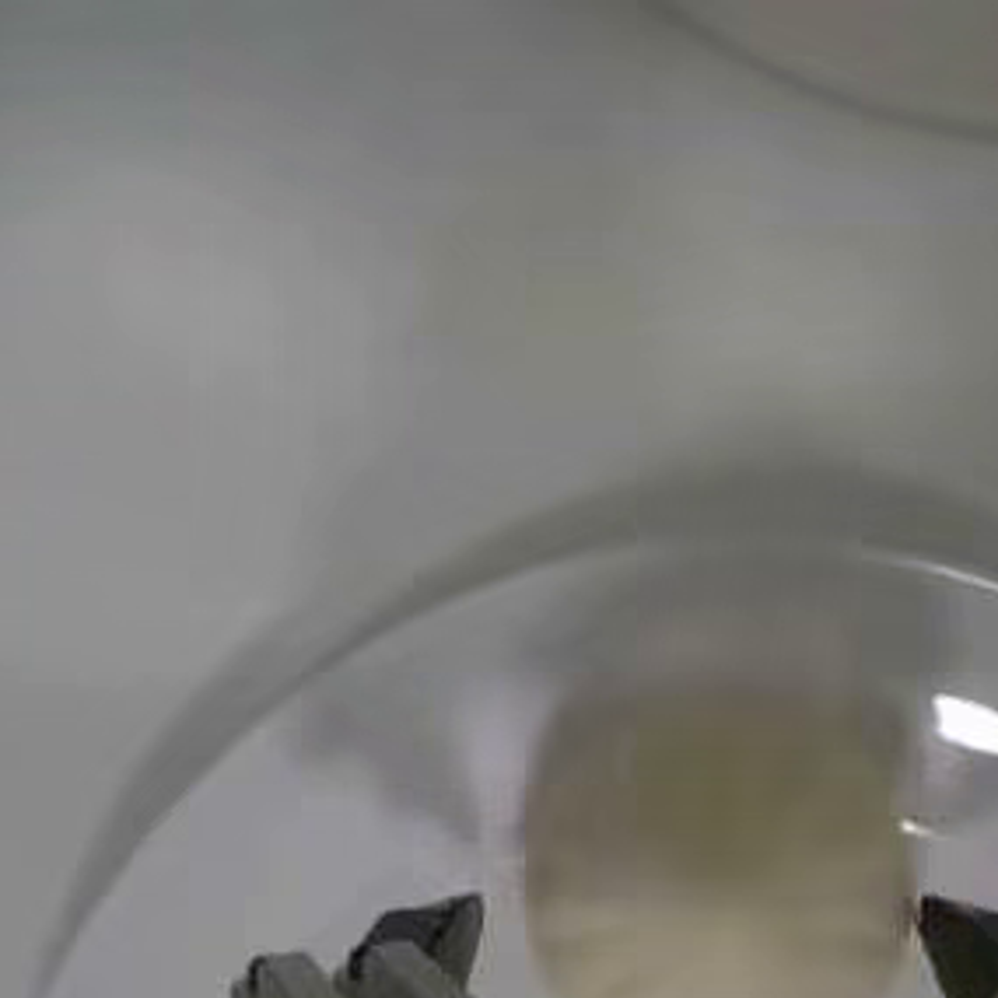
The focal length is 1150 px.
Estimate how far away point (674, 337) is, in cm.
26.8
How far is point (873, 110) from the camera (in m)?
0.275
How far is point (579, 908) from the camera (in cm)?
25.0
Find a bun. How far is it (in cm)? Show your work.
Location: (709, 849)
Edge pixels: (523, 852), (912, 852)
Span in pixels = 912 - 523 = 389 px
Physical span ≈ 8.5 cm
Distance = focal length * physical span / span in pixels = 1150 * 8.5 / 389 = 25.1 cm
